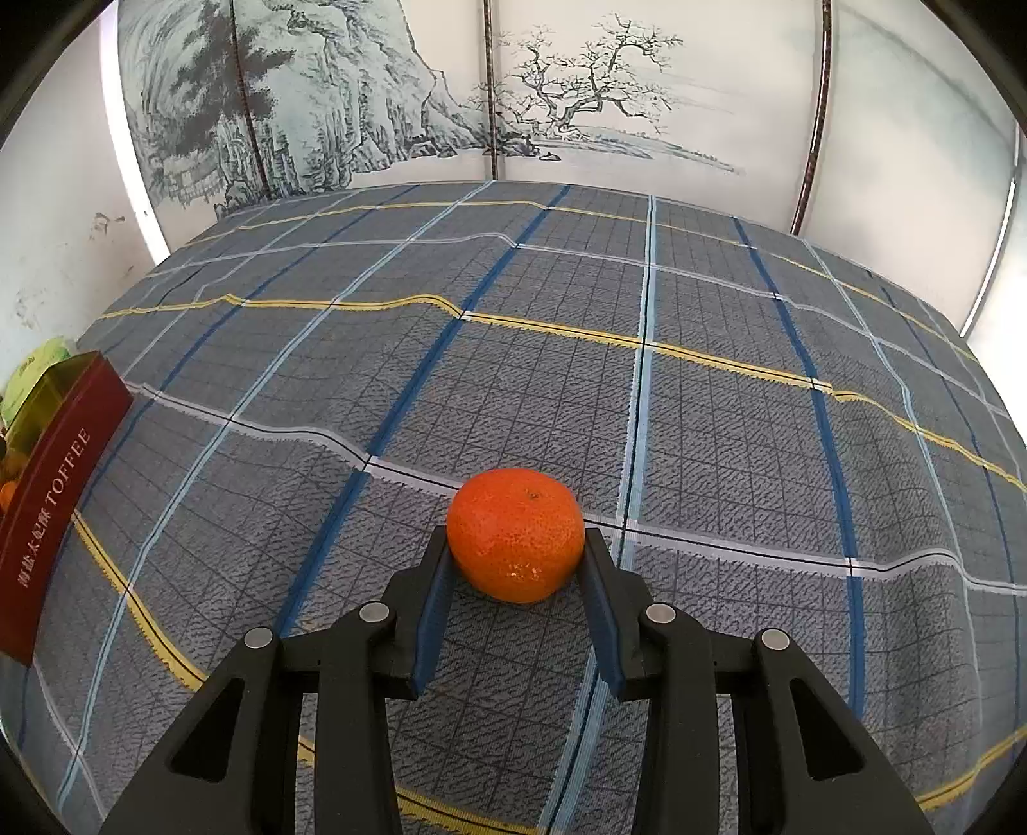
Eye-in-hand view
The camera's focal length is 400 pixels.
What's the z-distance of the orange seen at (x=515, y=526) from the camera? 10.1 centimeters
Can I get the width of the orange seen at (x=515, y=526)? 3.8 centimeters
